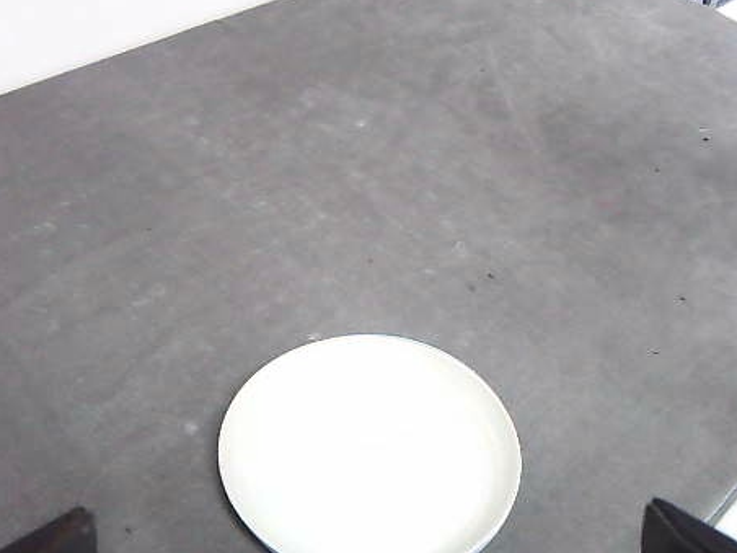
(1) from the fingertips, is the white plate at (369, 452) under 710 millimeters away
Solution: yes
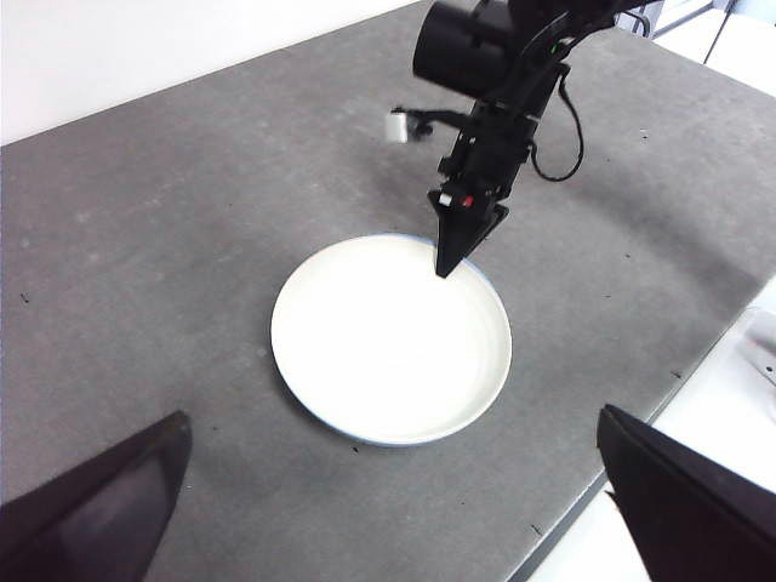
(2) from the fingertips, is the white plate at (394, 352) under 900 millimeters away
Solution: yes
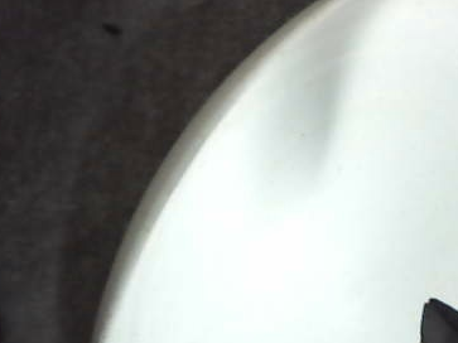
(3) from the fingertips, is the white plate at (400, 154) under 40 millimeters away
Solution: no
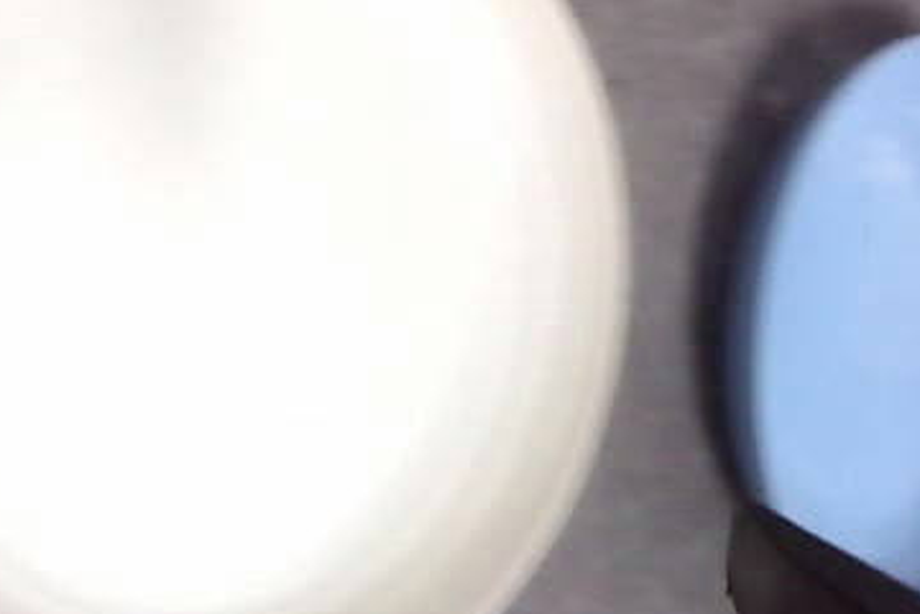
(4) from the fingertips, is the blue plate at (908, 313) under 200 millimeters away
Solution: no
